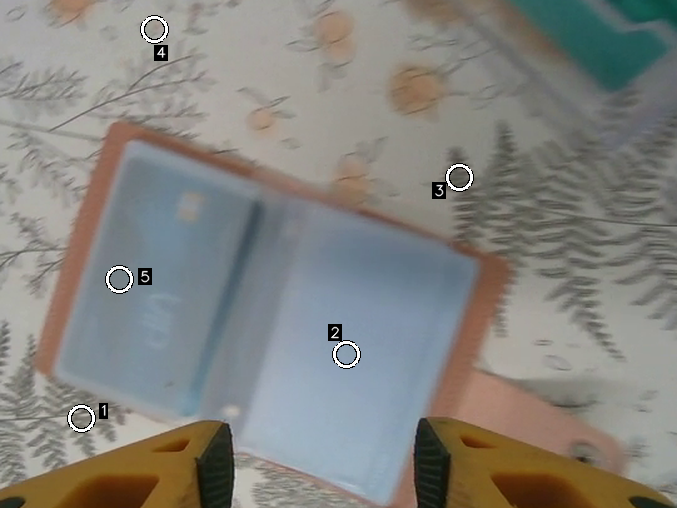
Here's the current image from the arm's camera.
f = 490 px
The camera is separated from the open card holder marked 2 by 7 inches.
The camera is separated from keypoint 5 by 7 inches.
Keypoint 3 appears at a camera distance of 7 inches.
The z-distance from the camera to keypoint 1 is 8 inches.
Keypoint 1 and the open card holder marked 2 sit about 4 inches from each other.
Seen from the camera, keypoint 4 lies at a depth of 7 inches.
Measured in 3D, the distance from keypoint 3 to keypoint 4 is 5 inches.
